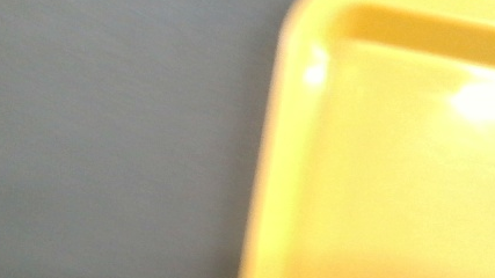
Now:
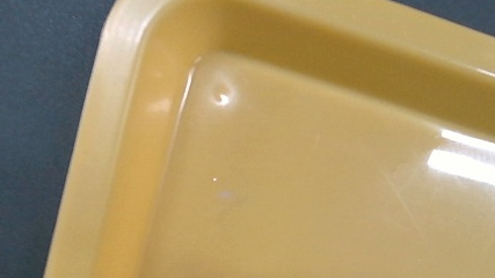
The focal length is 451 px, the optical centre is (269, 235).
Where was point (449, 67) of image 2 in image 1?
out of view
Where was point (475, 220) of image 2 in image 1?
out of view
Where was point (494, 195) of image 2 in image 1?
out of view
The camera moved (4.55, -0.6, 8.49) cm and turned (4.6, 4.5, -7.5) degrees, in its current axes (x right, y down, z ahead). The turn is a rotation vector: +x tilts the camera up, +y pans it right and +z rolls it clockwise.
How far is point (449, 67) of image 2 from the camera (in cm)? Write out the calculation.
Same point in image 1: out of view, so can't triangulate
Depth ~ 15.4 cm
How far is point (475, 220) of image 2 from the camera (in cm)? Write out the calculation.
Same point in image 1: out of view, so can't triangulate
Depth ~ 18.7 cm
